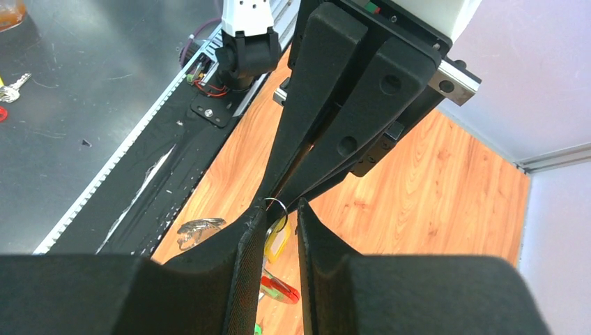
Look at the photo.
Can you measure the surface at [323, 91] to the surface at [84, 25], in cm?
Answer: 55.8 centimetres
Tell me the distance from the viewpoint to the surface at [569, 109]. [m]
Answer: 0.652 metres
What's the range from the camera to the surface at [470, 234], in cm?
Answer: 66.8 centimetres
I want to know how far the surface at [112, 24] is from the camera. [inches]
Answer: 20.2 inches
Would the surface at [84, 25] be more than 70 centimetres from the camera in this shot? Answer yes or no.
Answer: no
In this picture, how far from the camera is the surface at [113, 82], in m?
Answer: 0.490 metres
